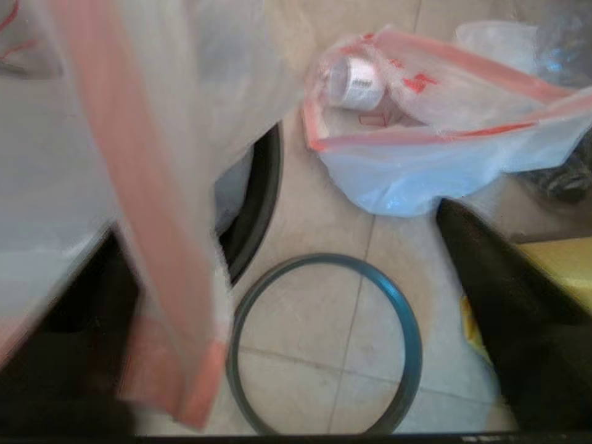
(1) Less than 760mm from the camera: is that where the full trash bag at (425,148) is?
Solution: yes
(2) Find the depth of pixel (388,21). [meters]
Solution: roughly 0.57m
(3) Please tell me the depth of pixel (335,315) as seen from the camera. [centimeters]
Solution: roughly 52cm
